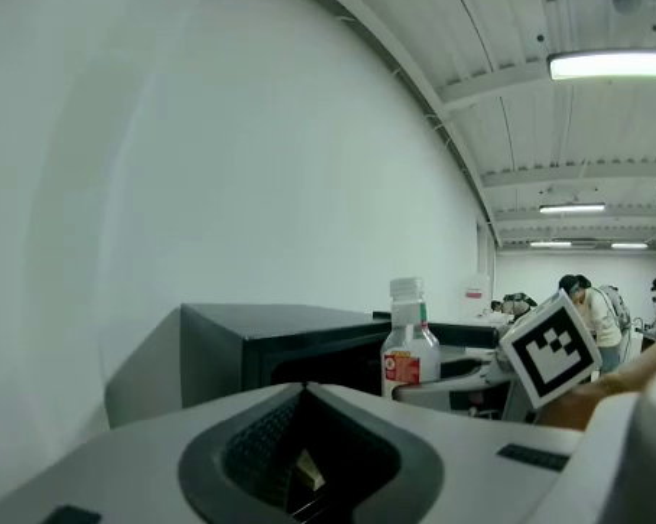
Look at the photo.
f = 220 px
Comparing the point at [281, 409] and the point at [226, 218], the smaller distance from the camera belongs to the point at [281, 409].
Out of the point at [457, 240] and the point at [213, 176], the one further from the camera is the point at [457, 240].
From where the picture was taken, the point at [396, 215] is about 120.4cm away.
